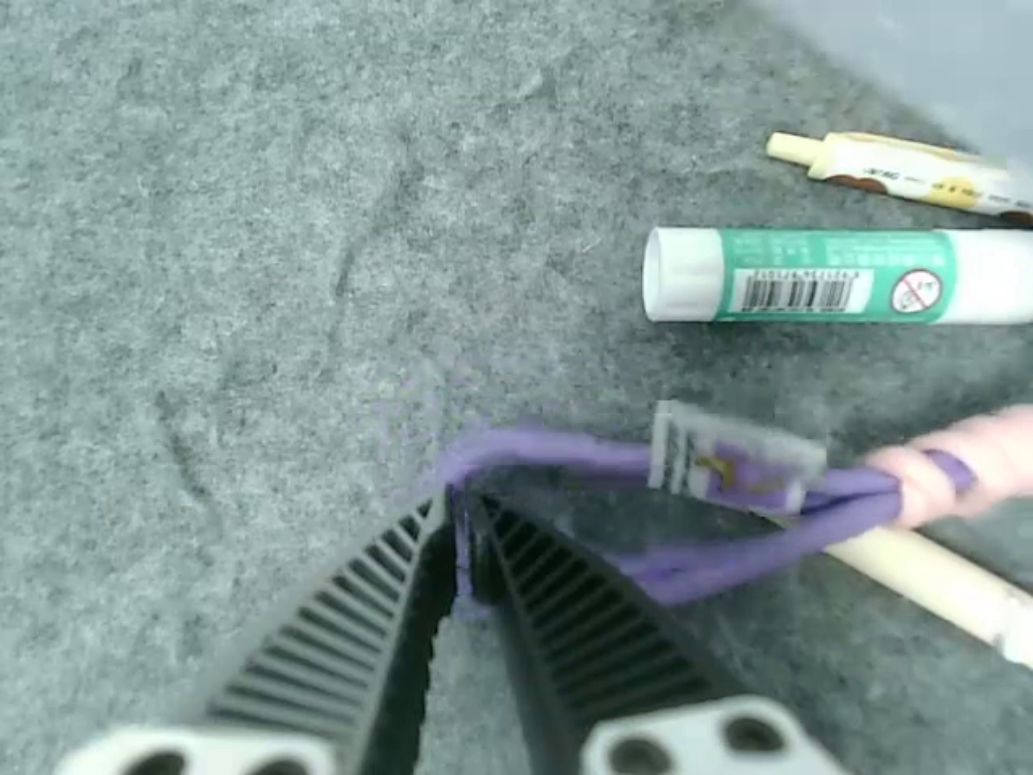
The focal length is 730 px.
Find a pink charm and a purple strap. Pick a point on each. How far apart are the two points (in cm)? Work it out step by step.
Pink charm: at (986, 462), depth: about 13.8 cm
Purple strap: at (547, 462), depth: about 15.5 cm
Offset across the image: about 8.2 cm
Depth offset = 15.5 - 13.8 = 1.7 cm
Distance = sqrt(offset across the image^2 + depth offset^2) = sqrt(8.2^2 + 1.7^2) = 8.4 cm
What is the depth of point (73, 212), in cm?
17.7
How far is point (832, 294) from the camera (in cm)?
15.0
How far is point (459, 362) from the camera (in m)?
0.164
